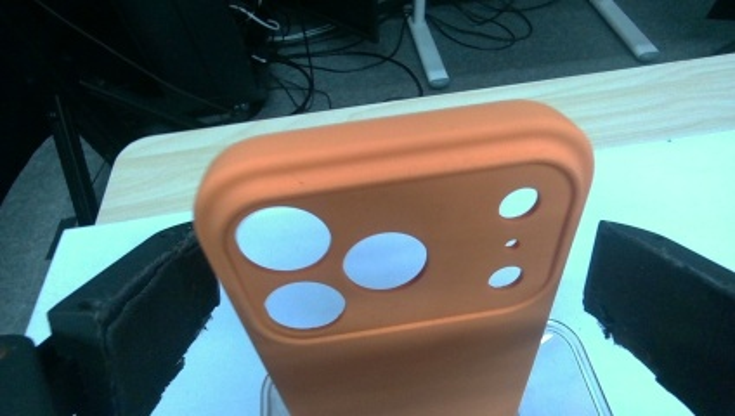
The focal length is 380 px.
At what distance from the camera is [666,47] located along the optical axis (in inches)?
51.80

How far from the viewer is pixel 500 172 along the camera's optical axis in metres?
0.067

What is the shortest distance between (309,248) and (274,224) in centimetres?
3.0

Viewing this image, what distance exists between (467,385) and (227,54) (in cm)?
114.0

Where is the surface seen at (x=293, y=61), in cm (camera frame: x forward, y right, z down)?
(139.2, -27.4, -54.4)

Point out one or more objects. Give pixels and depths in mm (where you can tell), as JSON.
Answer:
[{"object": "orange phone case", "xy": [416, 347], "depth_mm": 95}, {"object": "clear plastic tray", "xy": [565, 347]}]

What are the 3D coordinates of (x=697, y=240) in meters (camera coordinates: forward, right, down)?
(0.209, 0.184, 0.018)

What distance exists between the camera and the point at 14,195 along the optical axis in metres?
1.157

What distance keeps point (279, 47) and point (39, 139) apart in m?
0.801

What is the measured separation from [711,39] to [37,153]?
234.8 centimetres

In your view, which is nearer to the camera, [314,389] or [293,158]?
[293,158]

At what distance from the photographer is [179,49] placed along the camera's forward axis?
39.44 inches

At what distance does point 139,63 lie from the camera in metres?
1.008

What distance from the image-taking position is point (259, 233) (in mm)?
235

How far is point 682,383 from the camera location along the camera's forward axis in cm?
6.9

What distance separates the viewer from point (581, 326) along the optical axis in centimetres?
18.8

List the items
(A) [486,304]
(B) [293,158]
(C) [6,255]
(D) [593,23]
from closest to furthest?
(B) [293,158]
(A) [486,304]
(C) [6,255]
(D) [593,23]
